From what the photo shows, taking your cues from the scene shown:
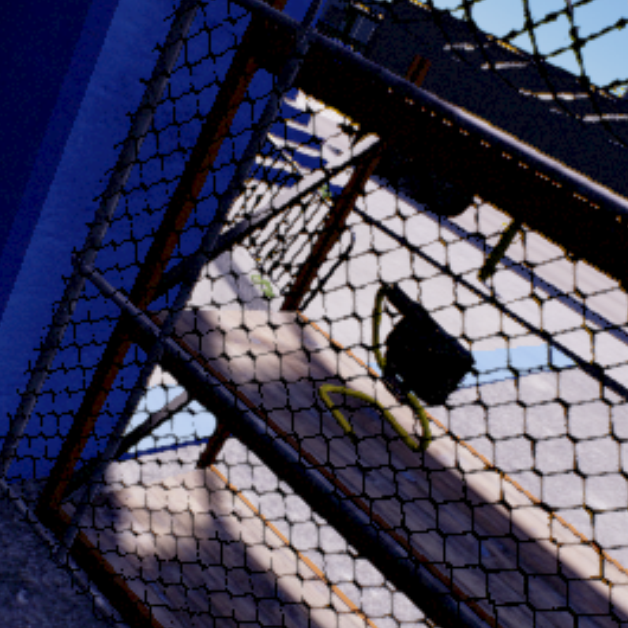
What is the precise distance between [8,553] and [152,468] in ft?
3.45

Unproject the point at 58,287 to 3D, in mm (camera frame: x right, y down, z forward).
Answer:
(-947, -82, 2750)

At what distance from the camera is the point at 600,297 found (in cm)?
2203

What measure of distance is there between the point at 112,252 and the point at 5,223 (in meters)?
0.43

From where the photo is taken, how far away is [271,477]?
4.29m

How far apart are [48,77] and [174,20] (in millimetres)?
433

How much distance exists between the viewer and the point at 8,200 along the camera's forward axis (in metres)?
2.52

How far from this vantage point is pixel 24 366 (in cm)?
284

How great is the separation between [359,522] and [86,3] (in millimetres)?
1717

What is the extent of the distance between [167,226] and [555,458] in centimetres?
549

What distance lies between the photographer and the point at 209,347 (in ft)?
9.10

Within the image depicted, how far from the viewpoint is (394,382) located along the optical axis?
9.26 ft

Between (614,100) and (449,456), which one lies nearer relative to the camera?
(449,456)

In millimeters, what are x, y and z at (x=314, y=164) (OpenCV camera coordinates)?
(-56, -2507, 13457)

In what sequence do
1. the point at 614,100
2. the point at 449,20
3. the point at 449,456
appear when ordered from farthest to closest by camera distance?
the point at 449,20
the point at 614,100
the point at 449,456

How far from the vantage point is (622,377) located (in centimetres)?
1141

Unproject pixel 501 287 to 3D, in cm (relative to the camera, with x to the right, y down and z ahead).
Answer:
(314, -36, 1323)

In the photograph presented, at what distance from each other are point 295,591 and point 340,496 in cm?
144

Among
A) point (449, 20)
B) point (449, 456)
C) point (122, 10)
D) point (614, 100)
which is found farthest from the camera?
point (449, 20)

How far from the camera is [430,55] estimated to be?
18.0 meters

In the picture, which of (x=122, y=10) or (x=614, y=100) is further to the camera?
(x=614, y=100)

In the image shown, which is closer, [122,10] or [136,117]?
[122,10]

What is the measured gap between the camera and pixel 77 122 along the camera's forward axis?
2.42 metres
